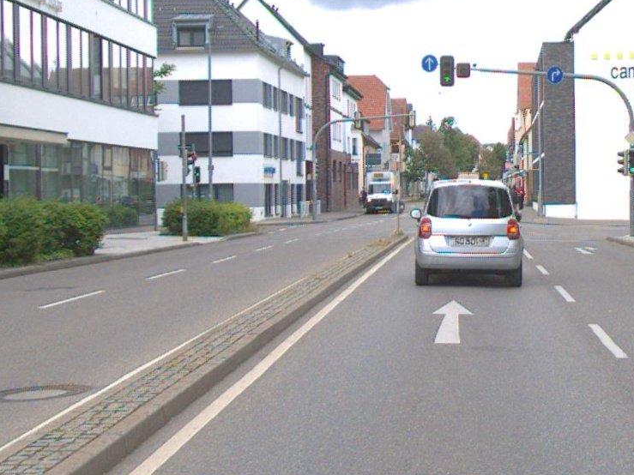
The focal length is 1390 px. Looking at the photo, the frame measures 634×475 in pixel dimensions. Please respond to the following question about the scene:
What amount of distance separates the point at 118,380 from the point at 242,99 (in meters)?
67.6

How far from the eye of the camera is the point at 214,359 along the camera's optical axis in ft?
37.4

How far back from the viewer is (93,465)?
7.33 meters

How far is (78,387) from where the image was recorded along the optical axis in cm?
1108

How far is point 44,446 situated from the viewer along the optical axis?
7786 mm

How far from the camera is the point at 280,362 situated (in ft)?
40.3

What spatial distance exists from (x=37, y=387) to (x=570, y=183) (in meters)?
68.1

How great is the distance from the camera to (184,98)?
78801 millimetres

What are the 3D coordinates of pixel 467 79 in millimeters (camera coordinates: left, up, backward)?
(-5235, 5288, -48316)

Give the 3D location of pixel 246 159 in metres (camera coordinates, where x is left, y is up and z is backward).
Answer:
(3.84, 4.15, -78.32)

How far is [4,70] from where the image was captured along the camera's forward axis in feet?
137

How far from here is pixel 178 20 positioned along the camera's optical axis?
265ft

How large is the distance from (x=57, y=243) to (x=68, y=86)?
51.5 ft

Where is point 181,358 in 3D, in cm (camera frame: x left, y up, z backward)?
(108, -94, -1158)

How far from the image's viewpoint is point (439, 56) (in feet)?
160

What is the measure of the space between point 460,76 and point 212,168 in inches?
1264
